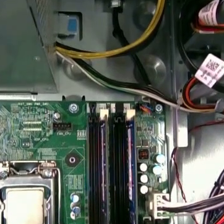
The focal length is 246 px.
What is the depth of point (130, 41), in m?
0.223
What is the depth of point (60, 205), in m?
0.200
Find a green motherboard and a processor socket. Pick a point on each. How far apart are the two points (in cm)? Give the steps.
Green motherboard: pixel (22, 119), depth ≈ 20.3 cm
Processor socket: pixel (25, 206), depth ≈ 19.4 cm
Difference in the image plane ≈ 7.0 cm
Depth difference = 20.3 - 19.4 = 0.9 cm
Total distance = √(difference in the image plane² + depth difference²) = √(7.0² + 0.9²) = 7.1 cm
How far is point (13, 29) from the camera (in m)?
0.109
